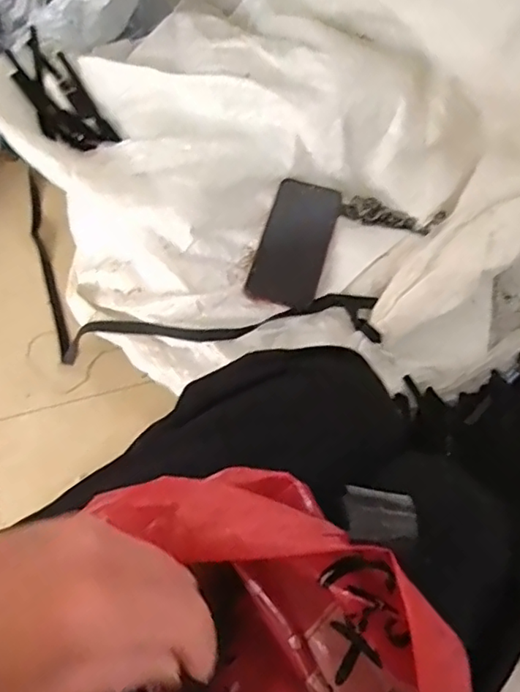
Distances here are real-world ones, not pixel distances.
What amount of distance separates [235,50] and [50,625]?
65.3cm

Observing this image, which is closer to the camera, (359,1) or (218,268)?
(218,268)

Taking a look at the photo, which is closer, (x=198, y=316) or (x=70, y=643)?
(x=70, y=643)

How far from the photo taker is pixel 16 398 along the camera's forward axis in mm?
760

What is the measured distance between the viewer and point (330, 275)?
61.8cm

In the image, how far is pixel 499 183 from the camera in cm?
55.9

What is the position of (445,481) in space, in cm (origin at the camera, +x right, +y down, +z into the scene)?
(19.6, 14.2, 59.9)

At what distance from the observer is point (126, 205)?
629 mm

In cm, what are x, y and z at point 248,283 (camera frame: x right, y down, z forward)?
(-1.2, -6.8, 61.6)

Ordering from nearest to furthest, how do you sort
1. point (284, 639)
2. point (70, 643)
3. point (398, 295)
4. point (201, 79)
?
point (70, 643), point (284, 639), point (398, 295), point (201, 79)

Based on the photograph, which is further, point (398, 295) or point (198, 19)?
point (198, 19)

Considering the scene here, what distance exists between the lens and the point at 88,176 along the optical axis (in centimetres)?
65.6

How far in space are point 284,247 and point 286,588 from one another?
0.427m

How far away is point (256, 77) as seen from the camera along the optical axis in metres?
0.657

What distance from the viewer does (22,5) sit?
0.774 metres

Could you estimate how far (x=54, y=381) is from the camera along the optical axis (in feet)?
2.505

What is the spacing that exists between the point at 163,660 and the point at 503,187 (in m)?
0.521

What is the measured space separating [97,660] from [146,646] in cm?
1.7

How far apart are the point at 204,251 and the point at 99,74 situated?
278mm

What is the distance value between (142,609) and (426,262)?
0.470 meters

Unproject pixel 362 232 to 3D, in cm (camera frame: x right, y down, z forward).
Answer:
(11.9, -13.3, 64.9)

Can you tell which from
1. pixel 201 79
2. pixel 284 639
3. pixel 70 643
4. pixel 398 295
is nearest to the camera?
pixel 70 643

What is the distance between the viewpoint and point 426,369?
0.621m
